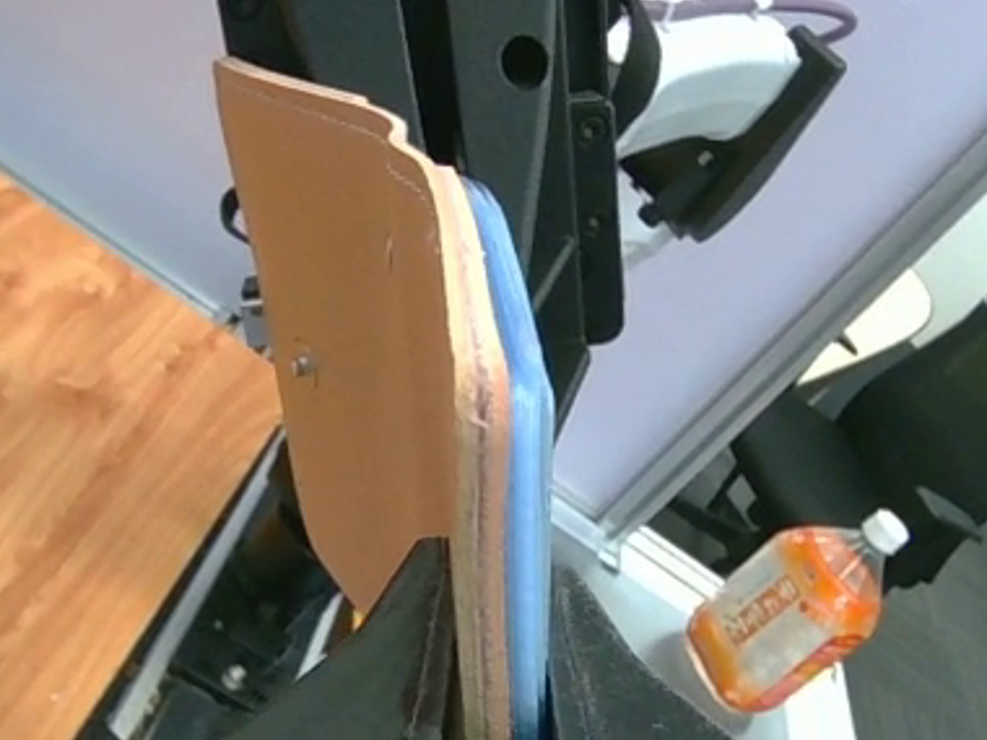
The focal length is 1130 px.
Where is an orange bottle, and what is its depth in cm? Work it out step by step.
Position in the image: (796, 611)
Opposite edges: (704, 675), (902, 527)
Size in pixels = sqrt((902 - 704)^2 + (675 - 527)^2) = 247 px
Actual size ≈ 19.7 cm
Distance = focal length * actual size / size in pixels = 1130 * 19.7 / 247 = 90.1 cm
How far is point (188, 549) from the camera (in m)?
0.687
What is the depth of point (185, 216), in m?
0.916
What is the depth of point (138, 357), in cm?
78.4
